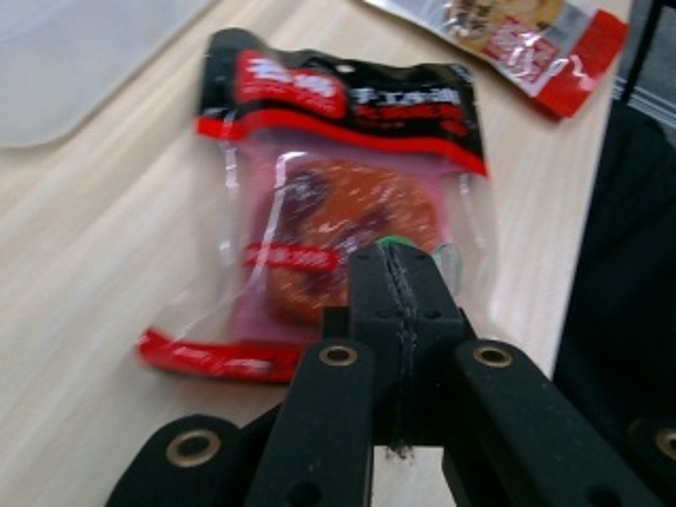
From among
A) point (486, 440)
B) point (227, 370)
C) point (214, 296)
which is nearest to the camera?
point (486, 440)

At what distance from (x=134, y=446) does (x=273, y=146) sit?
10.4 cm

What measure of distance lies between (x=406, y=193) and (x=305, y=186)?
0.113ft

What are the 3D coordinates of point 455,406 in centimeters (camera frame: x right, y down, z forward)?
(1.8, 2.4, 7.1)

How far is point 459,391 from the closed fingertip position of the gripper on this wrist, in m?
0.05

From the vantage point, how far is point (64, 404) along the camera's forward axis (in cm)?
13.2

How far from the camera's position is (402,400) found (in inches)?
3.04

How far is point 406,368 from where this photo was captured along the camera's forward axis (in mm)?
76

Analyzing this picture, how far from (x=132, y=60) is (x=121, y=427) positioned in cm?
13.5

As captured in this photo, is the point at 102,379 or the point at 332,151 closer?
the point at 102,379

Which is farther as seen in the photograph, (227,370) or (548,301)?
(548,301)

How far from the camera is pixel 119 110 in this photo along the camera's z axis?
17.9 cm

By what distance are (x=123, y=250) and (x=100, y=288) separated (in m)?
0.01

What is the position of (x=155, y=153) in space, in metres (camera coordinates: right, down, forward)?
(-0.068, -0.038, 0.173)

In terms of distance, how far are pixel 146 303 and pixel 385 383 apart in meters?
0.10

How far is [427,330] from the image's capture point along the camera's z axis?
75 millimetres

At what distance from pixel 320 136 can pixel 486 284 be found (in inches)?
3.24

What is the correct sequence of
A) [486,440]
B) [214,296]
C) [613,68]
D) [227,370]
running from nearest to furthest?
[486,440], [227,370], [214,296], [613,68]

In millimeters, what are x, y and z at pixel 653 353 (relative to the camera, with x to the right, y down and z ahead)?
(155, 49, 220)

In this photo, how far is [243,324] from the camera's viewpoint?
5.50 inches

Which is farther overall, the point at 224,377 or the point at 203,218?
the point at 203,218

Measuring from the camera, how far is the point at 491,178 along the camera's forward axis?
0.633 feet

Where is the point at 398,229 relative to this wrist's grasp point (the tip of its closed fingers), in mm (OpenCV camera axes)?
(8, -16, 37)

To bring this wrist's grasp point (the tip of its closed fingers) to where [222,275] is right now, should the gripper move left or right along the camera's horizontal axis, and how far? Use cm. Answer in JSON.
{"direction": "left", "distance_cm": 5.1}

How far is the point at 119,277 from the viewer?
0.494ft

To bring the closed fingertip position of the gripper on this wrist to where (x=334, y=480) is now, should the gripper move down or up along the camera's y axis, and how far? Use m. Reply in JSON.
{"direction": "down", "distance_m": 0.016}

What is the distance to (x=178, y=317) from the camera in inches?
5.82
